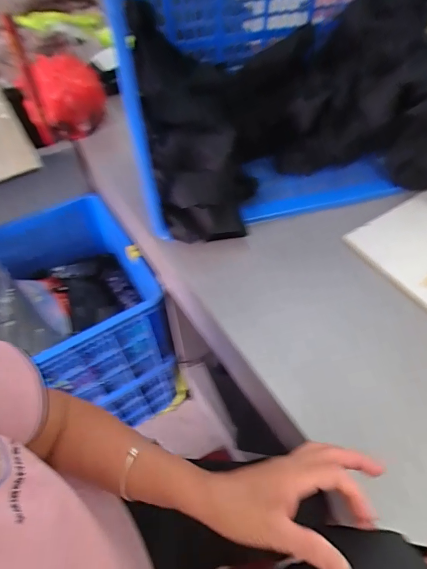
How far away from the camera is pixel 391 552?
289 millimetres

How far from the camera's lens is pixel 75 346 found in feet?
2.441

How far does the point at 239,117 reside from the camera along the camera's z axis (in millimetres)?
687

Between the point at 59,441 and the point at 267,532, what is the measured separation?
8.68 inches

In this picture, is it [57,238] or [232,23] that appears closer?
[232,23]

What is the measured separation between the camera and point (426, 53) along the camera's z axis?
602 mm

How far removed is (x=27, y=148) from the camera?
841 millimetres

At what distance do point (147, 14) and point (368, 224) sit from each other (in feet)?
1.774

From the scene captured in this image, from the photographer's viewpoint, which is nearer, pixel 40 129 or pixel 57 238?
pixel 40 129

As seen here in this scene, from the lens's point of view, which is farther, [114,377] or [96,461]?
[114,377]

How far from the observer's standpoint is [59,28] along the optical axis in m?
1.053

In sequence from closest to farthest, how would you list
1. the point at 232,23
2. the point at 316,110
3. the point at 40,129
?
the point at 316,110 → the point at 232,23 → the point at 40,129

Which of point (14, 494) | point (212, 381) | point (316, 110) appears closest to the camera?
point (14, 494)

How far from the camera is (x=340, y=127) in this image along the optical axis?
27.57 inches

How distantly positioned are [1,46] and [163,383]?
41.47 inches

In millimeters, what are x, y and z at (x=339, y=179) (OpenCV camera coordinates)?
(245, -203, 727)

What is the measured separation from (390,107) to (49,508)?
733 millimetres

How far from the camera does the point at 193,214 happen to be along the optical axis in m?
0.623

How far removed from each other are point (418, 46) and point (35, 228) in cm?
87.3

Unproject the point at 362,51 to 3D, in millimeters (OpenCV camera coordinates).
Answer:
(266, -416, 668)

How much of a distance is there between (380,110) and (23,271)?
2.937 ft

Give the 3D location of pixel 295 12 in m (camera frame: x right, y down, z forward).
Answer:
(0.158, -0.525, 0.721)

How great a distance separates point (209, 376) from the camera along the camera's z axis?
1073mm
